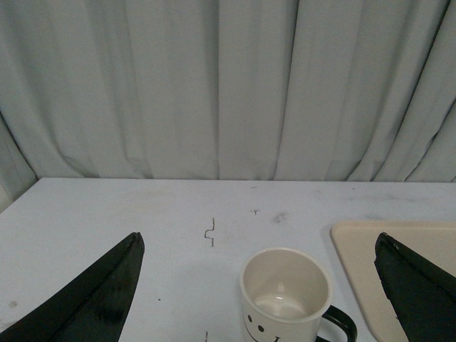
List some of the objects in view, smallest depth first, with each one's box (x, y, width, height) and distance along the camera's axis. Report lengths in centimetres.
white mug: [240, 248, 117, 94]; 36.8 cm
gray curtain: [0, 0, 456, 201]; 47.7 cm

